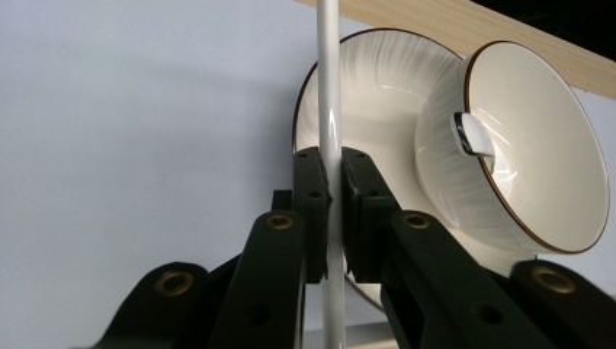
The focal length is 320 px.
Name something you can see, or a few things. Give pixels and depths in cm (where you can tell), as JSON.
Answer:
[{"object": "chopstick", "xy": [329, 87]}, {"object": "plate", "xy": [378, 93], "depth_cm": 21.4}]

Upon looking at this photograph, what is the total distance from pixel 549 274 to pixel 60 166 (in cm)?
17.5

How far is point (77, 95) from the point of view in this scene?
0.148 m

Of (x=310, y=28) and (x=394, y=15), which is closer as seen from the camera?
(x=310, y=28)

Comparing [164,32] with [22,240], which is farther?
[164,32]

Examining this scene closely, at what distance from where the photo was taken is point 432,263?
0.196 feet

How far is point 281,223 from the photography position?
74 mm

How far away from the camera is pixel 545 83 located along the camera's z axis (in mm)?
191

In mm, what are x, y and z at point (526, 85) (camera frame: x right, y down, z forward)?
(134, -55, 192)

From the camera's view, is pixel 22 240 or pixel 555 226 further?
pixel 555 226

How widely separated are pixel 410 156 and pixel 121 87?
0.570 ft

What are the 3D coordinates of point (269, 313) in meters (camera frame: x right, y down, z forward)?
(-0.006, 0.023, 0.052)

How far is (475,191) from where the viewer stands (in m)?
0.141

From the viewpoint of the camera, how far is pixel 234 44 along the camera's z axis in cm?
19.1

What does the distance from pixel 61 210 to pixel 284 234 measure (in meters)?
0.119

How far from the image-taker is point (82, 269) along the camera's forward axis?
13.1cm

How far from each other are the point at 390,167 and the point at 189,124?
0.122m

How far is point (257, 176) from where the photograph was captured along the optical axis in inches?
6.84
